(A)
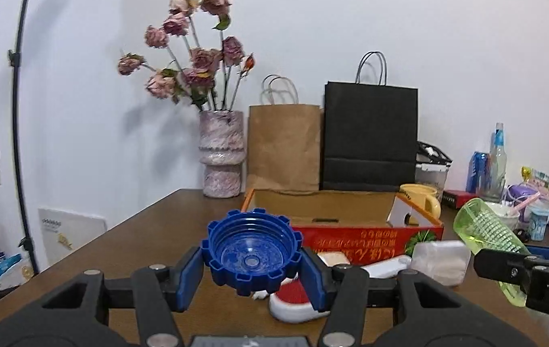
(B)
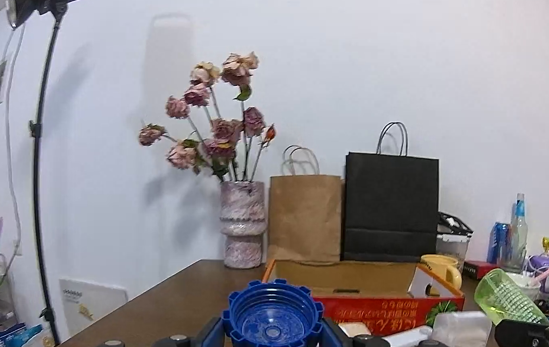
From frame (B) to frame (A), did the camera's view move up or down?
Down.
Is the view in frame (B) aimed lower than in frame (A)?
No.
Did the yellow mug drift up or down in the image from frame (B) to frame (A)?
Up.
